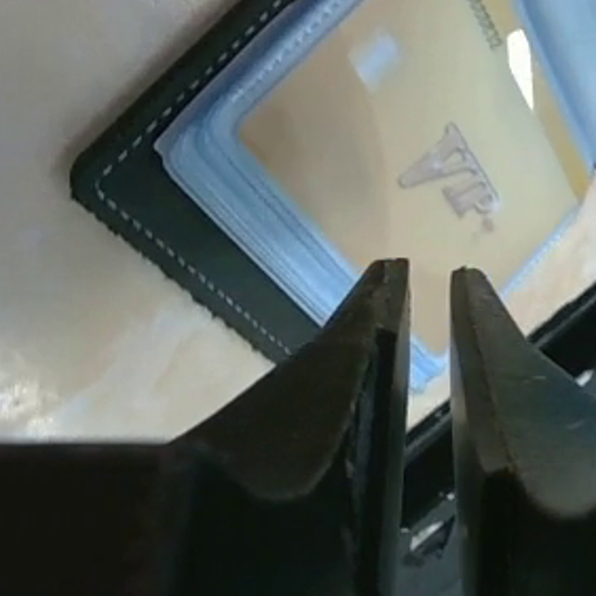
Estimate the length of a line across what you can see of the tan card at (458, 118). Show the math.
Actual size ≈ 5.3 cm
Edge pixels: (333, 244), (529, 48)
Apparent size = √((529 − 333)² + (244 − 48)²) = 277 px
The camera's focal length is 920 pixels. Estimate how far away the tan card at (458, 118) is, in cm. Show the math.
Distance = focal length × actual size ÷ apparent size = 920 × 5.3 ÷ 277 = 17.6 cm
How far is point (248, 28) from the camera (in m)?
0.14
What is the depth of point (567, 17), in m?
0.18
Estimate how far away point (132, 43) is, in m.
0.13
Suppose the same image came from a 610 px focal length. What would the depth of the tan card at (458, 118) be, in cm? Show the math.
Distance = focal length × actual size ÷ apparent size = 610 × 5.3 ÷ 277 = 11.7 cm
